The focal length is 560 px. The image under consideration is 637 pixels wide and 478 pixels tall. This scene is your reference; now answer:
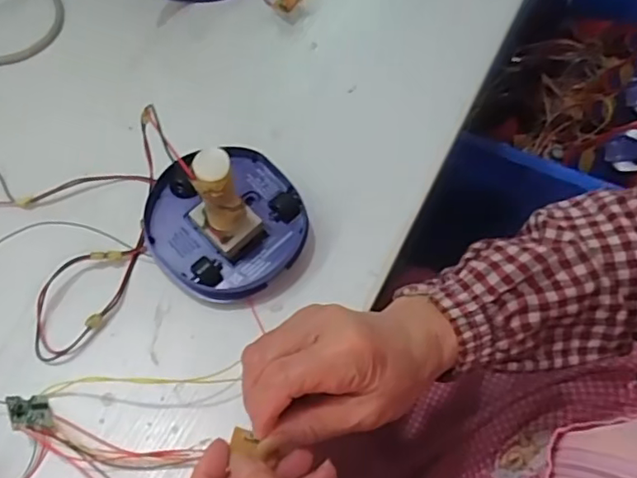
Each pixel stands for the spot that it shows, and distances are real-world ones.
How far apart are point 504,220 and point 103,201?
0.45 metres

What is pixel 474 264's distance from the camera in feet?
1.21

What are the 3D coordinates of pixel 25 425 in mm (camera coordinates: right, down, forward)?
(-171, 110, 308)

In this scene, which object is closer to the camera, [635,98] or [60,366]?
[60,366]

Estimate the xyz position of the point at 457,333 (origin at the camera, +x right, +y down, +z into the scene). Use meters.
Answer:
(0.077, 0.054, 0.341)

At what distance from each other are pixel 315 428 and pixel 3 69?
42.3 cm

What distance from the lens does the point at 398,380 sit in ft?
1.01

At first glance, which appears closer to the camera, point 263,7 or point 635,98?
point 263,7

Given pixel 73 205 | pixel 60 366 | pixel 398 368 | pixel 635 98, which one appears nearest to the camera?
pixel 398 368

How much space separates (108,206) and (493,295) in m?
0.27

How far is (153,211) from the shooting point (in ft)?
1.26

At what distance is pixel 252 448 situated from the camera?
0.31m

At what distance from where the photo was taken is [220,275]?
0.37m

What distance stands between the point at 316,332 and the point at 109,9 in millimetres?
393

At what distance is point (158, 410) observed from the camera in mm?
339

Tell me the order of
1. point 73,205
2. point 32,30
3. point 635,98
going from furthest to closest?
point 635,98 > point 32,30 > point 73,205

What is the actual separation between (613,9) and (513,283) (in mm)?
662

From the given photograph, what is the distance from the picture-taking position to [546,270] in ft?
1.17

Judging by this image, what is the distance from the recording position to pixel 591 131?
73.7 centimetres

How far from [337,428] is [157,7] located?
434mm

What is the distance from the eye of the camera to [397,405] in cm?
31.3

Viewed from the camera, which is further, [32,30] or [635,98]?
[635,98]

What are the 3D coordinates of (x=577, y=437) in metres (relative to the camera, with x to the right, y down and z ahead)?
(0.109, 0.085, 0.267)
